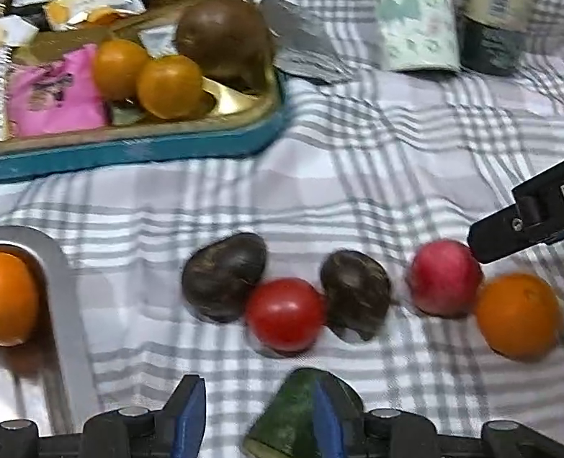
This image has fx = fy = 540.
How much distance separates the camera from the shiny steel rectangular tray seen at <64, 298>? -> Estimated at 215 mm.
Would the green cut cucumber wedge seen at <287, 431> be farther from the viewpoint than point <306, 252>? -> Nope.
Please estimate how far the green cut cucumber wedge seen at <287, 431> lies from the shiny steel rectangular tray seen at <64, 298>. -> Just about 110 mm.
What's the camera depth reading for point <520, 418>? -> 215 mm.
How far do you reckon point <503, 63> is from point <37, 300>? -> The distance is about 395 mm.
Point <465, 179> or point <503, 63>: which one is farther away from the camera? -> Point <503, 63> is more distant.
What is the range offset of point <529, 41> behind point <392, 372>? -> 219 mm more distance.
